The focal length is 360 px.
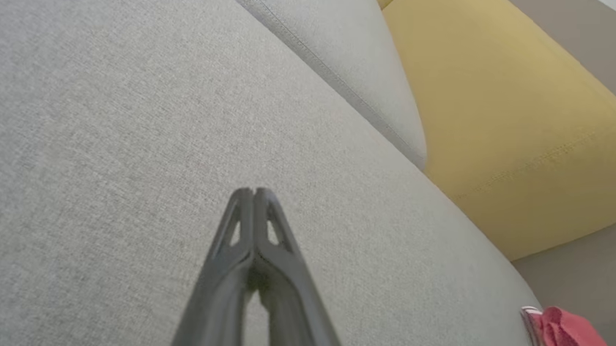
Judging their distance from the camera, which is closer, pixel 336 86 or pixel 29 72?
pixel 29 72

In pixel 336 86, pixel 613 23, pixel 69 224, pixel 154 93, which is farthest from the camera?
pixel 613 23

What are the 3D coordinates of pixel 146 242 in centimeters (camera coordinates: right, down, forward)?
(-7.9, 3.4, 16.7)

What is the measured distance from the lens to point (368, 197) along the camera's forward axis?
14.04 inches

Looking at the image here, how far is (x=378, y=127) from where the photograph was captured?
738 mm

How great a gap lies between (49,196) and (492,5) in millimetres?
1300

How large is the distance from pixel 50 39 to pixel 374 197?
0.976ft

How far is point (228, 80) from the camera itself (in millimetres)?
283

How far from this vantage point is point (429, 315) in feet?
1.09

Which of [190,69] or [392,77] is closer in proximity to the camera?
[190,69]

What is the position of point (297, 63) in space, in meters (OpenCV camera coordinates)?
(-0.013, -0.134, 0.436)

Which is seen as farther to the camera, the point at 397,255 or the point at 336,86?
the point at 336,86

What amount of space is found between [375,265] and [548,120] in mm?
633

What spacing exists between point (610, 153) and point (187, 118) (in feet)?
2.61

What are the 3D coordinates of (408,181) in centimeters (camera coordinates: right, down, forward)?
(12.3, 1.1, 47.1)

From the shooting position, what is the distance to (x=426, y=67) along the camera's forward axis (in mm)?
1122

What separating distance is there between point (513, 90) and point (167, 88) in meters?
0.84

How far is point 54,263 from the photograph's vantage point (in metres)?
0.13

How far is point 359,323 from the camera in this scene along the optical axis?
0.26 m

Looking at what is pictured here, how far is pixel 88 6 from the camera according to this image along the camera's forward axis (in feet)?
0.69

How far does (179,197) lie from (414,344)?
0.726ft

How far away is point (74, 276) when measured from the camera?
5.40 inches

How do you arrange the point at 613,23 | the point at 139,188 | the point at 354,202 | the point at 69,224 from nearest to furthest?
the point at 69,224 < the point at 139,188 < the point at 354,202 < the point at 613,23
